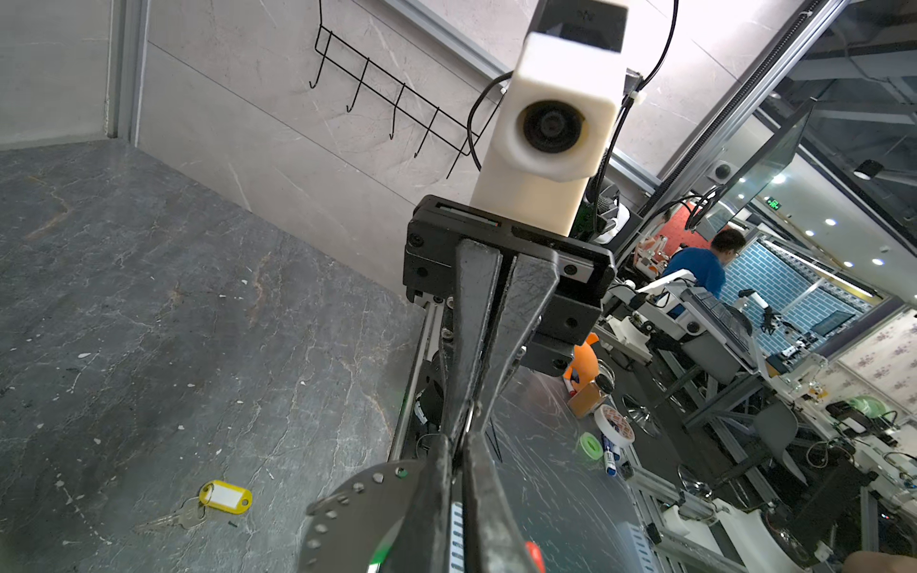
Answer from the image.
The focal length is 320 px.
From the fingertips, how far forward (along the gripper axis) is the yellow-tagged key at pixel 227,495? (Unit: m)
about 0.138 meters

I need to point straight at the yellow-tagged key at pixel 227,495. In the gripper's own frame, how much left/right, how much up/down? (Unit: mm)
left by 233 millimeters; down by 250 millimeters

